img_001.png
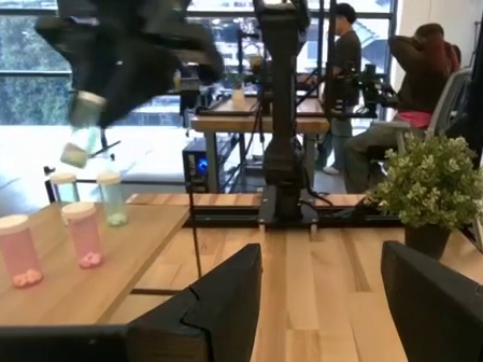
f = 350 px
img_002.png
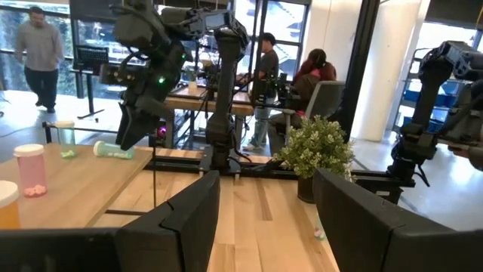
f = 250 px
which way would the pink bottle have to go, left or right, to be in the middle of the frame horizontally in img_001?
right
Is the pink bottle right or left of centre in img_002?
left
